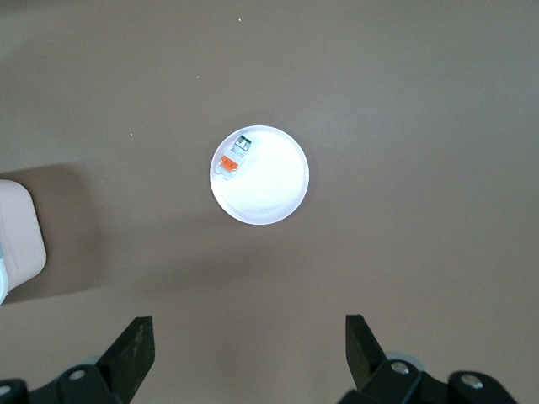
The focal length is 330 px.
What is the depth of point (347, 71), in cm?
60.0
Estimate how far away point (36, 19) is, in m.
0.60
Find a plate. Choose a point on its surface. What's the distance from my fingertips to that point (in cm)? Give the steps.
Where the fingertips would meet: at (250, 321), depth ≈ 16.4 cm
Plate: at (266, 189), depth ≈ 62.7 cm
Ahead = object depth - fingertip depth = 62.7 - 16.4 = 46.3 cm
Right of the fingertips ≈ 0.1 cm
Down from the fingertips ≈ -8.6 cm
Straight-line distance = sqrt(ahead^2 + right^2 + down^2) = sqrt(46.3^2 + 0.1^2 + (-8.6)^2) = 47.1 cm
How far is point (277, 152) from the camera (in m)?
0.62
